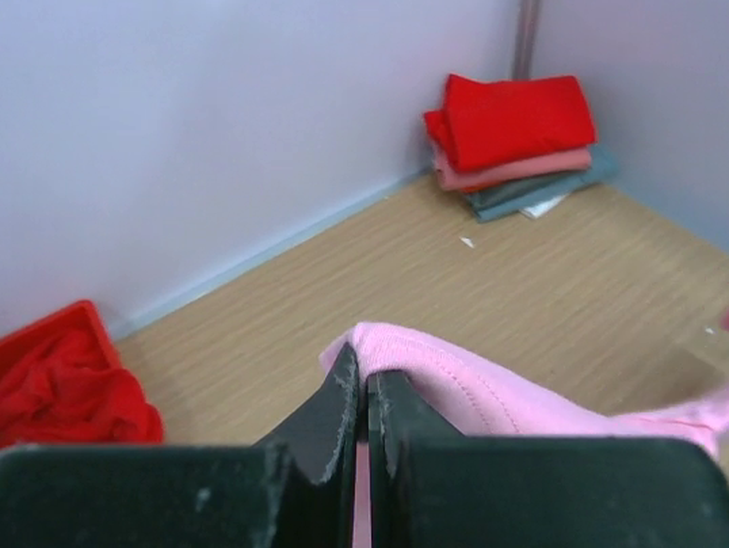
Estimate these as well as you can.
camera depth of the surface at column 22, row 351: 0.755 metres
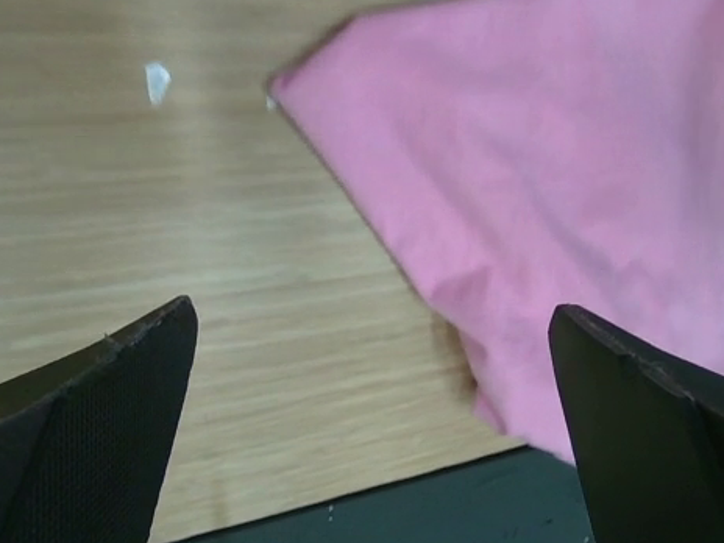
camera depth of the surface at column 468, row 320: 0.315 metres
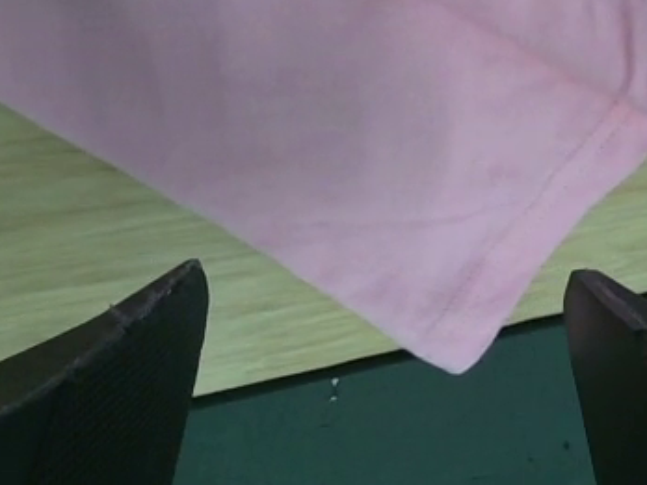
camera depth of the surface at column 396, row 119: 0.185 metres
